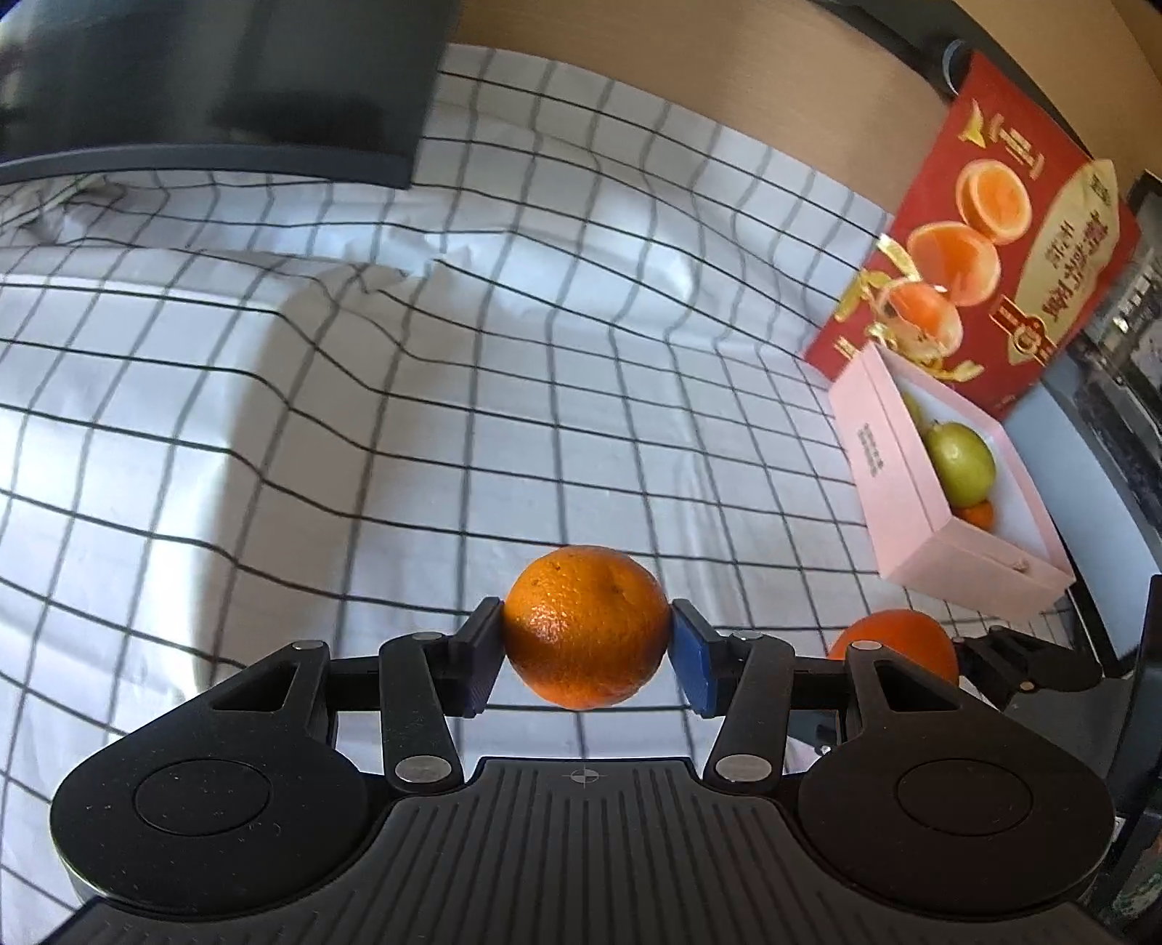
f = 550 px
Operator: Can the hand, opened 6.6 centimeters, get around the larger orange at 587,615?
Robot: yes
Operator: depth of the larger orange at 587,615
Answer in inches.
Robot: 4.6 inches
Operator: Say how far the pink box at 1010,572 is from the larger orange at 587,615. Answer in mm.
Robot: 351 millimeters
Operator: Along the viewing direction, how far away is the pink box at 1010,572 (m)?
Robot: 0.293 meters
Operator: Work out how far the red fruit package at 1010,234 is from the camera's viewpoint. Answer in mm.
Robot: 316 millimeters
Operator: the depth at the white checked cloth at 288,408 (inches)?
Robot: 8.5 inches
